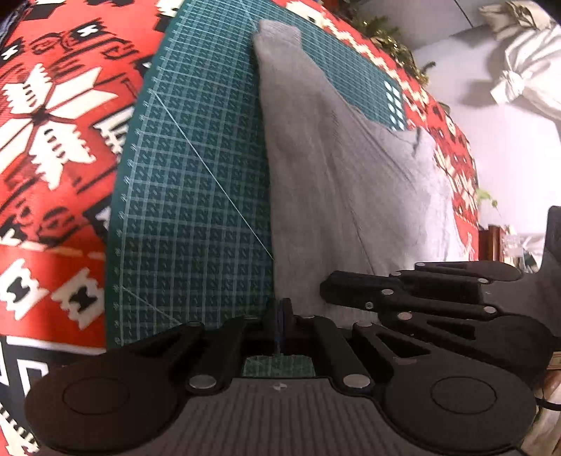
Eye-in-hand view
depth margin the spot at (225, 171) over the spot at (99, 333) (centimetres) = 4.3
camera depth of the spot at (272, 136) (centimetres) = 16.3
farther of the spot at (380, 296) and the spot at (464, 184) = spot at (464, 184)
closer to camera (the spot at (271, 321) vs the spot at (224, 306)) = spot at (271, 321)
